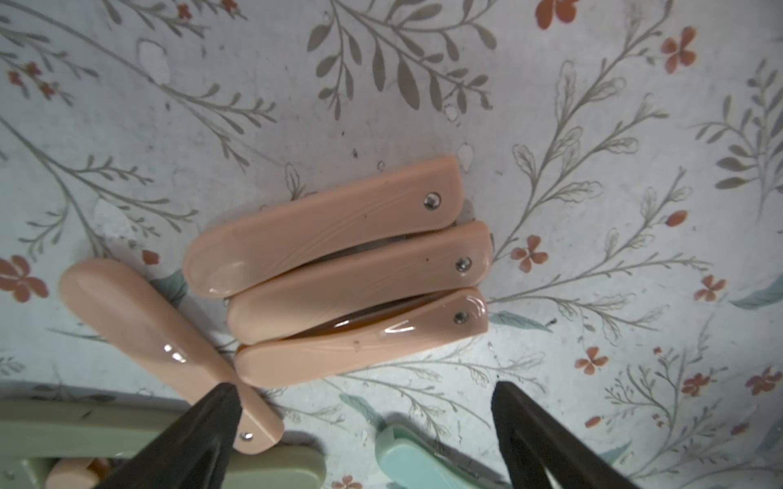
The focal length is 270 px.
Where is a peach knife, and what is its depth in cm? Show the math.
Position in the image: (107, 294)
Edge pixels: (72, 265), (279, 438)
Size in the image = √((279 − 72)² + (438 − 265)²) = 270 px
Real size ≈ 9.9 cm
Depth = focal length × real size ÷ size in the image = 270 × 9.9 ÷ 270 = 9.9 cm
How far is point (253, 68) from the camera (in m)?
0.085
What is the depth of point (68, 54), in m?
0.080
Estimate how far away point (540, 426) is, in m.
0.068
